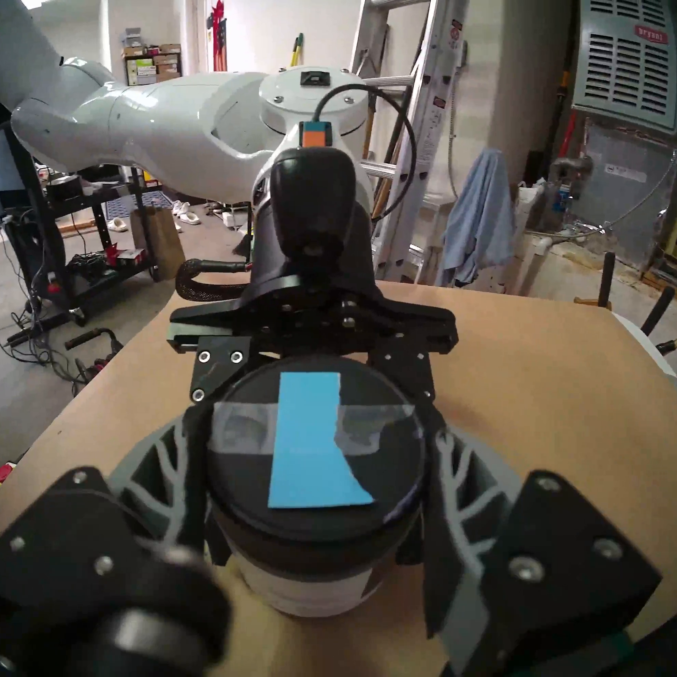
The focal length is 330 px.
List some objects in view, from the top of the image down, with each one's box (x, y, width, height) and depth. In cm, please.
- aluminum ladder: [350, 0, 119, 281], 91.2 cm
- blue cloth: [436, 148, 78, 138], 99.7 cm
- brown paper bag: [130, 206, 56, 73], 213.0 cm
- blue cloth: [268, 372, 106, 136], 9.0 cm

